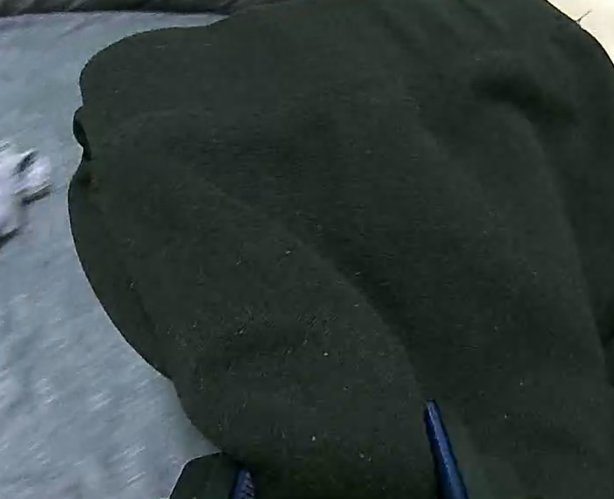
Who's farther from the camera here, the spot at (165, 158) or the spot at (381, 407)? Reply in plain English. The spot at (165, 158), I'd say.
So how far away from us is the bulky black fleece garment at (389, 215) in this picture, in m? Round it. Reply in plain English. I'd say 0.12 m.
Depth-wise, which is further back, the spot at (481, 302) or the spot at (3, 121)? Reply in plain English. It would be the spot at (3, 121).
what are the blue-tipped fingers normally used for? gripping and picking things up
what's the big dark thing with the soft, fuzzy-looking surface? a piece of dark fabric
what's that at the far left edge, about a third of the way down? a blurry, whitish crumpled thing
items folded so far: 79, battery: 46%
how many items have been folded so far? 79 items have been folded so far.
